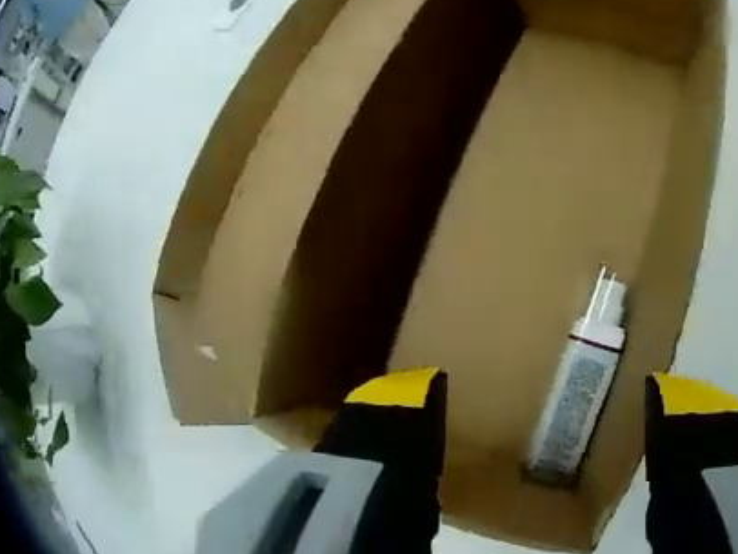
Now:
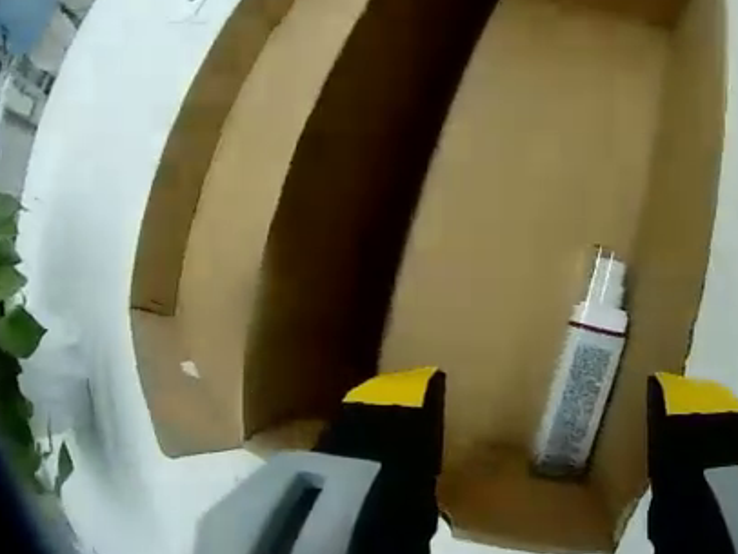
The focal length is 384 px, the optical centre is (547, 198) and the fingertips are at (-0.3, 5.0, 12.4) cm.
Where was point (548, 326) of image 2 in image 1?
[550, 340]
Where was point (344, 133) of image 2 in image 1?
[374, 151]
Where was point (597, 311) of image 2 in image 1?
[595, 327]
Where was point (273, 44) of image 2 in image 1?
[310, 62]
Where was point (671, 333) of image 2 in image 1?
[659, 346]
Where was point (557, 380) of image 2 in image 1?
[553, 390]
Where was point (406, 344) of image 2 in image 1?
[416, 346]
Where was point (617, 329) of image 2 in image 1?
[612, 345]
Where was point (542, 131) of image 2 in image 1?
[557, 160]
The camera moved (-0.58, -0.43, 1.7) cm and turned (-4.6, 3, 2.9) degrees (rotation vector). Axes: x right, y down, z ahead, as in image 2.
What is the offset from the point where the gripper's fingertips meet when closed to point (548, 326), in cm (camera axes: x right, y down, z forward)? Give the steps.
In image 1: (550, 340)
Lens distortion: too large to triangulate
Estimated depth ≈ 19.7 cm
Right of the camera ≈ 0.1 cm
Down from the camera ≈ 6.8 cm
From the fingertips = (right, down, depth) − fingertips = (0.1, 6.8, 19.7) − (-0.3, 5.0, 12.4) = (0.4, 1.8, 7.3) cm
Between the fingers? no
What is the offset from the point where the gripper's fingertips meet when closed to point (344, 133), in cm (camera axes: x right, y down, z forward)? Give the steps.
In image 1: (374, 151)
Lens distortion: too large to triangulate
Estimated depth ≈ 14.9 cm
Right of the camera ≈ -8.8 cm
Down from the camera ≈ -2.8 cm
From the fingertips = (right, down, depth) − fingertips = (-8.8, -2.8, 14.9) − (-0.3, 5.0, 12.4) = (-8.5, -7.8, 2.5) cm
Between the fingers? no
